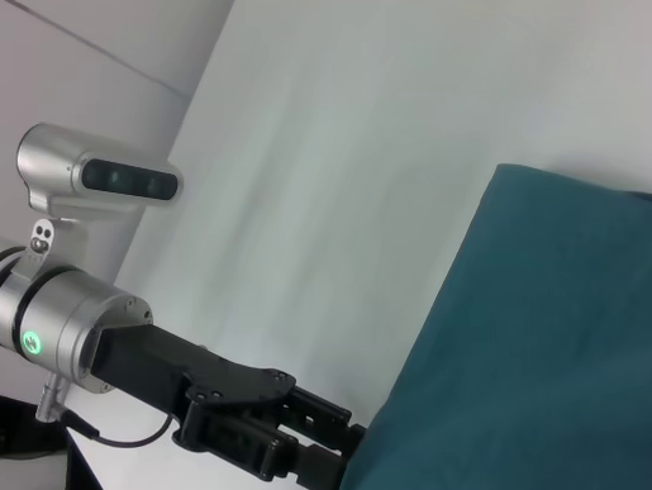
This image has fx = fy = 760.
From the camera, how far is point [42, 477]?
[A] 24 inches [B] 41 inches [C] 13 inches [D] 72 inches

D

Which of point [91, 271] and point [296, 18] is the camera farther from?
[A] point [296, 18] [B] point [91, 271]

B

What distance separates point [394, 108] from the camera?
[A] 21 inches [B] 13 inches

A

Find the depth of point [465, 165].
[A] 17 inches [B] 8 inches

A

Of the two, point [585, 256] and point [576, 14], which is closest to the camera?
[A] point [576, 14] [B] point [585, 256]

B

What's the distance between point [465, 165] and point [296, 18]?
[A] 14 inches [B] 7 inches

A

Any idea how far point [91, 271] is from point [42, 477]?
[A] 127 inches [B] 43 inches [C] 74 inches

B

